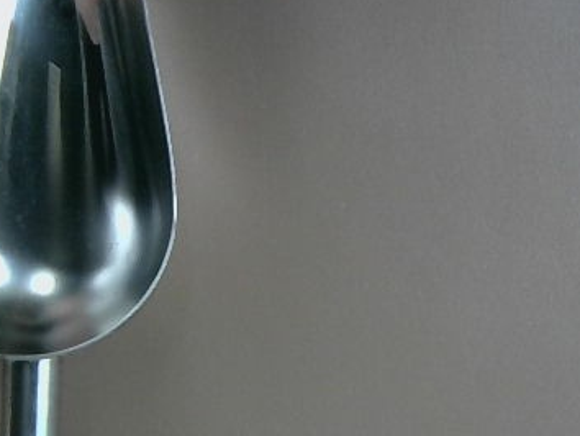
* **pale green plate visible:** False.
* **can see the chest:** False.
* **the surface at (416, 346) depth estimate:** 12.0 in.
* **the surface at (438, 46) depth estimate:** 11.9 in.
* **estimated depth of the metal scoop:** 11.3 in.
